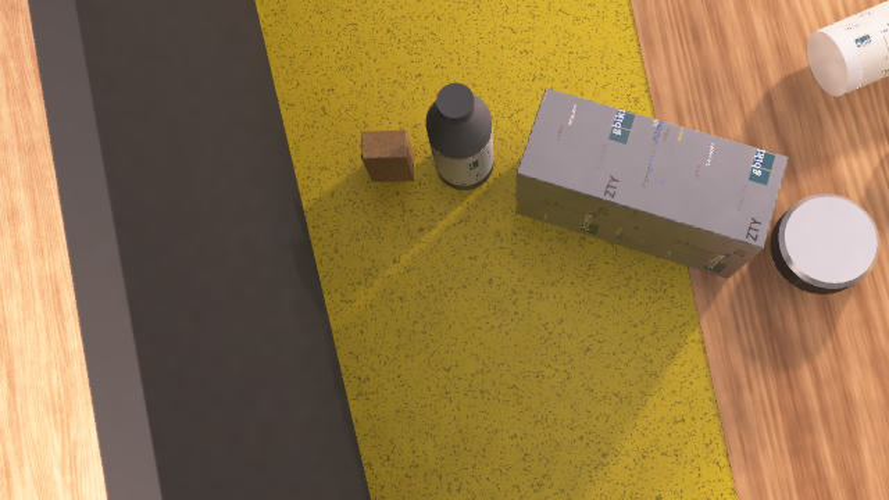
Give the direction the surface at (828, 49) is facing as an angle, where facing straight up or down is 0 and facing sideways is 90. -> 90 deg
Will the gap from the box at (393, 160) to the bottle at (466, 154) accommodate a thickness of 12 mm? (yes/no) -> yes
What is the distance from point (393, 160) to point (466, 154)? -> 76 mm
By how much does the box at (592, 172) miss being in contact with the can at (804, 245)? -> 25 mm
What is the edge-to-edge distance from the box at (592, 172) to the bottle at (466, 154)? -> 34 mm
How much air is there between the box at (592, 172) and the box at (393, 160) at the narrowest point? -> 101 mm
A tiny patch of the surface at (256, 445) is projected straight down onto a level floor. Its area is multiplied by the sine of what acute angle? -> 0 deg
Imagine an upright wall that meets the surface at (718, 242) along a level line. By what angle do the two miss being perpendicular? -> 89 deg
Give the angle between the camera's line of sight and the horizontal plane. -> 76 deg
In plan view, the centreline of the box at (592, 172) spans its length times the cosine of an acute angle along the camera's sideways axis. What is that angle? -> 19 deg
